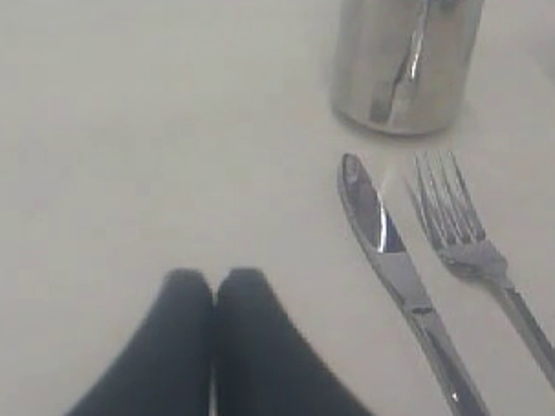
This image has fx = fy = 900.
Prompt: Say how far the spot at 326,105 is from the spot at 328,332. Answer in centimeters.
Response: About 16.2 cm.

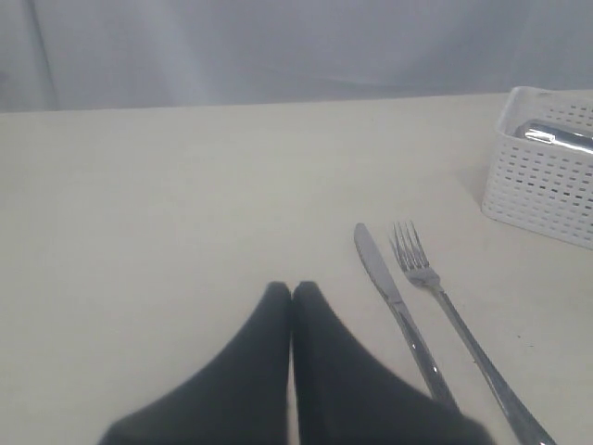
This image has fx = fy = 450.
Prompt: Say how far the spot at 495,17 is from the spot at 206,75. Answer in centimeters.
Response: About 49.8 cm.

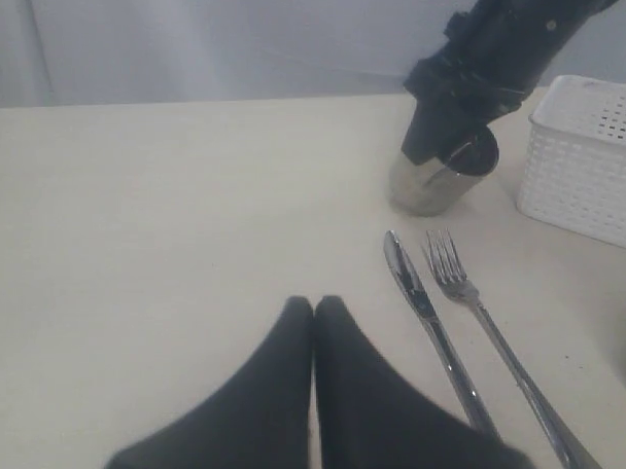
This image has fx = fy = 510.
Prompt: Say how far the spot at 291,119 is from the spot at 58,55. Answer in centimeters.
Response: About 42.9 cm.

